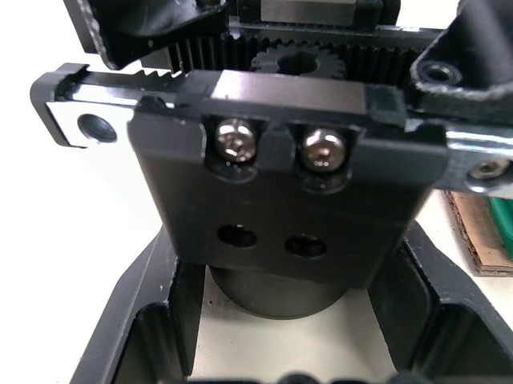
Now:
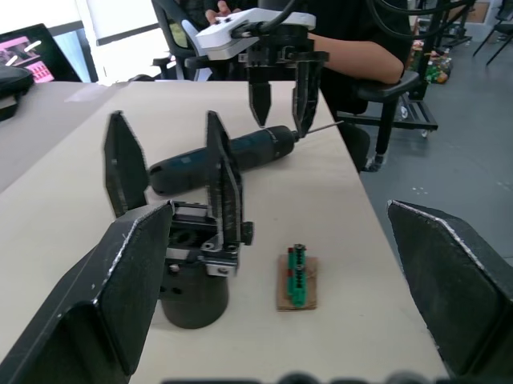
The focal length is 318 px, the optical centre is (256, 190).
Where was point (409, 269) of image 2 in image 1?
on the gripper
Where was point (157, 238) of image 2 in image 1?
on the gripper
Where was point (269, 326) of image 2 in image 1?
hidden
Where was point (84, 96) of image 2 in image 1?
out of view
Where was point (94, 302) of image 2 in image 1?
on the gripper
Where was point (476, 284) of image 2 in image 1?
on the gripper
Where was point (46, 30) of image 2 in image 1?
out of view
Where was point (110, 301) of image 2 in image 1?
on the gripper
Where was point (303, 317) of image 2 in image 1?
out of view
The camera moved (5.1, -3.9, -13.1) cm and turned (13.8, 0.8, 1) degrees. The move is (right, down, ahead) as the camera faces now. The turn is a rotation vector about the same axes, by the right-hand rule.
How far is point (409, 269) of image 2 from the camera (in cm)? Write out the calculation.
Same point in image 1: it moves with the camera, so can't triangulate
Estimated depth ≈ 8.8 cm
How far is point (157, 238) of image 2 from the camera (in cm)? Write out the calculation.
Same point in image 1: it moves with the camera, so can't triangulate
Estimated depth ≈ 8.7 cm
